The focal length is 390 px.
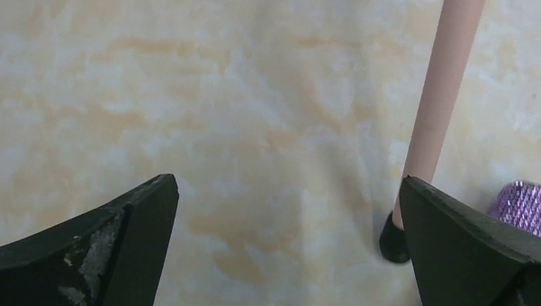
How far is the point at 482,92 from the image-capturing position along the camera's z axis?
247mm

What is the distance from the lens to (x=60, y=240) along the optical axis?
8.6 cm

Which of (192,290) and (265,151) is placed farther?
(265,151)

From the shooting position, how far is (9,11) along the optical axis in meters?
0.24

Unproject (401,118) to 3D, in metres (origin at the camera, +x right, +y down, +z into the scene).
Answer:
(0.080, -0.021, 0.235)

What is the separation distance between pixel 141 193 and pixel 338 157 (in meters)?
0.13

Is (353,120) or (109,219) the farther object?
(353,120)

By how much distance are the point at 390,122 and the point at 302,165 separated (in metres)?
0.06

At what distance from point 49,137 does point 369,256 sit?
0.607 feet

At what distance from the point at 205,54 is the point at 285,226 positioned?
0.378 feet

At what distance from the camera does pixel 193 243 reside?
7.97 inches

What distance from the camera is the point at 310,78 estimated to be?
0.784 feet

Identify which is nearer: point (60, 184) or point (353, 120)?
point (60, 184)

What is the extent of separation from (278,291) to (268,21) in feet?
0.54

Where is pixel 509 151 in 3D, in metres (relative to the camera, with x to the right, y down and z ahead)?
(0.148, -0.001, 0.234)

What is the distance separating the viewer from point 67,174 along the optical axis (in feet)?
0.69

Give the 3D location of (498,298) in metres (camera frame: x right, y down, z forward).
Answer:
(0.047, 0.030, 0.078)

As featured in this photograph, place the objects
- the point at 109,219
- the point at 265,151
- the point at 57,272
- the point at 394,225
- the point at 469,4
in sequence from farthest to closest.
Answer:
the point at 265,151 > the point at 394,225 > the point at 469,4 > the point at 109,219 > the point at 57,272

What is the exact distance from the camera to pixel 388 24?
0.26 meters

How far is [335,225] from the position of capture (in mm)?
210

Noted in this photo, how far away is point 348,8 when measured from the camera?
26.1 centimetres

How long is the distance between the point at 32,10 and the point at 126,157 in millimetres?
120

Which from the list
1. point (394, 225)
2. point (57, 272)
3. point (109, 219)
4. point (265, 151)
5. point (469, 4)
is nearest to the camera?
point (57, 272)
